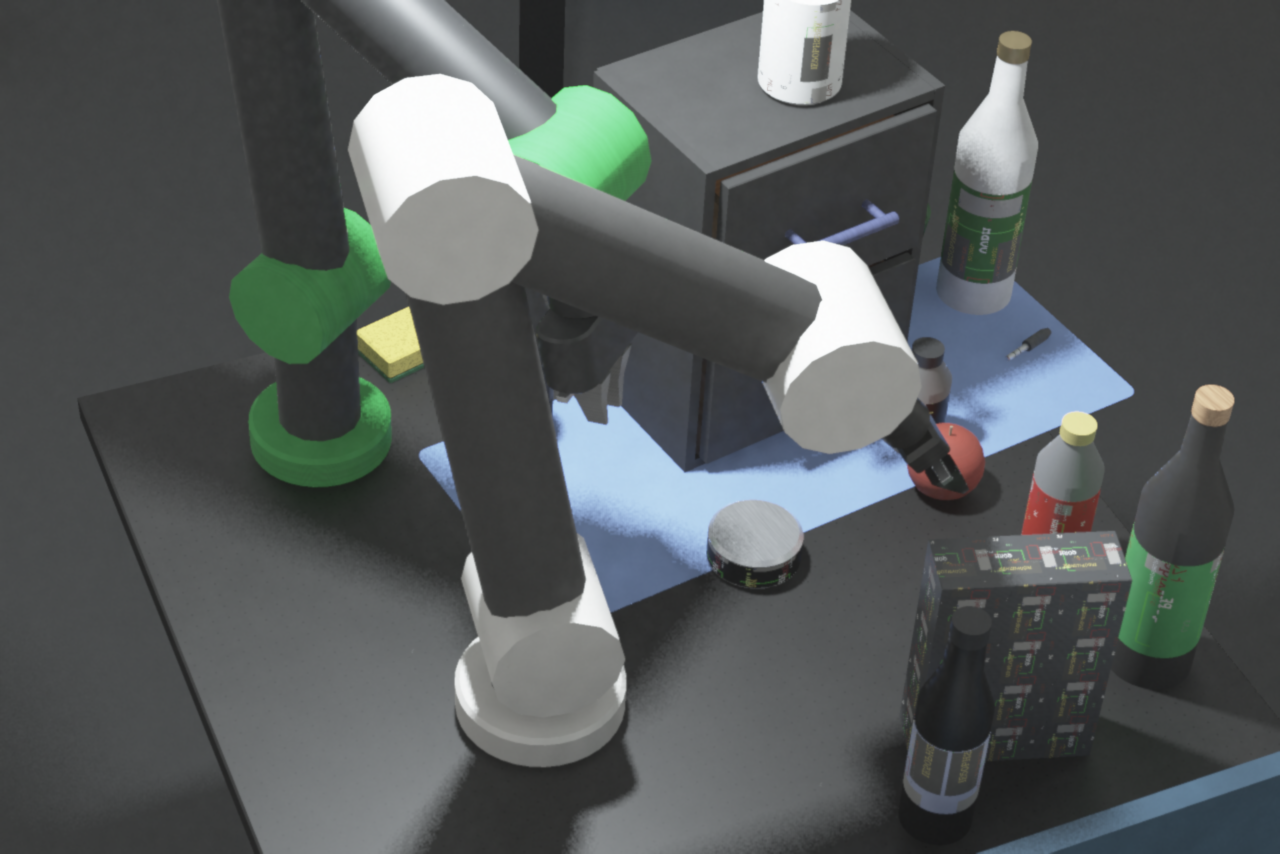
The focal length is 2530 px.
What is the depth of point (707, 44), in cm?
225.3
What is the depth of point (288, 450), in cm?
229.1
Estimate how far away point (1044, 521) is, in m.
2.219
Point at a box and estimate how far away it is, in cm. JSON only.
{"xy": [1031, 635], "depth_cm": 199.7}
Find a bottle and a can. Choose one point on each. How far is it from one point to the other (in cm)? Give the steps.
Bottle: at (1066, 480), depth: about 218.2 cm
Can: at (754, 544), depth: about 222.5 cm
Gap in the image plane: about 27.3 cm
Depth gap = 222.5 - 218.2 = 4.3 cm
Total distance = sqrt(gap in the image plane^2 + depth gap^2) = sqrt(27.3^2 + 4.3^2) = 27.6 cm
